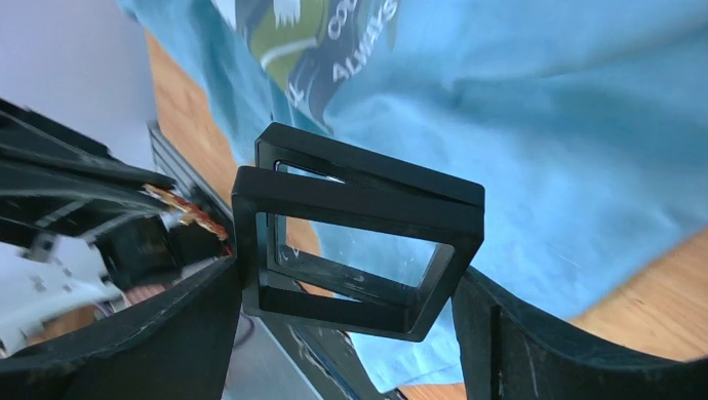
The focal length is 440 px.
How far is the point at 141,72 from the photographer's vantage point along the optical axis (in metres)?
0.748

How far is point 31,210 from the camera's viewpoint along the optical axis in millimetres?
238

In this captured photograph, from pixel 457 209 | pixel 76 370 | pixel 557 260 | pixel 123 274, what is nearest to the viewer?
pixel 76 370

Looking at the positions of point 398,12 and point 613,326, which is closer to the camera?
point 613,326

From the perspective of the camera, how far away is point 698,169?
0.492 feet

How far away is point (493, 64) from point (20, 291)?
0.534m

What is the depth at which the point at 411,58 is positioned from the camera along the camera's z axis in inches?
9.61

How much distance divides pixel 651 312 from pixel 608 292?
2.2cm

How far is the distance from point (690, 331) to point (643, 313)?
0.69 inches

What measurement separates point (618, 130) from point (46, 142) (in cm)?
25.6

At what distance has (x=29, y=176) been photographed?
0.689ft

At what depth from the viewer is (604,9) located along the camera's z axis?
14.7cm

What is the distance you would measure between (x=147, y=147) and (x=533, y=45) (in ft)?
2.554

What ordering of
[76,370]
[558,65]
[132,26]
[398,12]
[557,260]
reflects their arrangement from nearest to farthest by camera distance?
[76,370], [558,65], [557,260], [398,12], [132,26]

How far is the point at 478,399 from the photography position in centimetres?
11.4

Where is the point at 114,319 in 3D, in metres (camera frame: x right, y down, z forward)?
(-0.051, 0.026, 0.094)

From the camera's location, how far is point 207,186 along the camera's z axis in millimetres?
627

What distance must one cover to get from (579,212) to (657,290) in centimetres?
4.5

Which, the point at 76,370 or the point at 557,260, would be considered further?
the point at 557,260

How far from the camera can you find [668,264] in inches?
6.86

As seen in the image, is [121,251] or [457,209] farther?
[121,251]

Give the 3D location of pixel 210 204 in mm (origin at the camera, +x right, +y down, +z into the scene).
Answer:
(-202, 7, 628)

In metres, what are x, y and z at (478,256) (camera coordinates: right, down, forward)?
(0.070, 0.032, 0.245)
